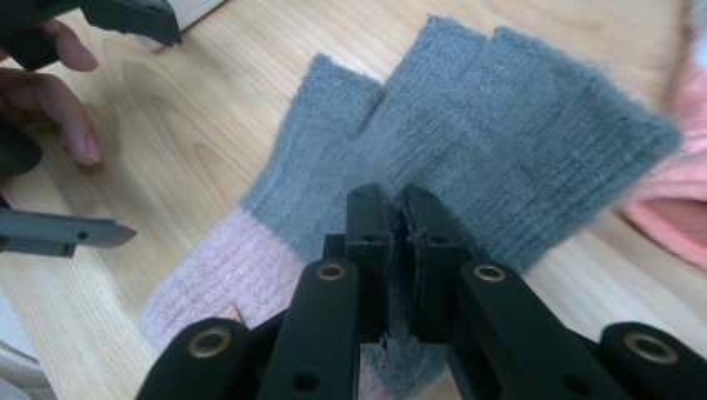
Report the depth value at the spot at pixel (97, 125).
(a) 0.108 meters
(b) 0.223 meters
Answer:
b
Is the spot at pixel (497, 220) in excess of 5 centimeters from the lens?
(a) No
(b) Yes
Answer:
b
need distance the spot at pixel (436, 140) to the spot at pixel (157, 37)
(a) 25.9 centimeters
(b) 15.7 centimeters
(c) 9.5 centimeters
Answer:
b
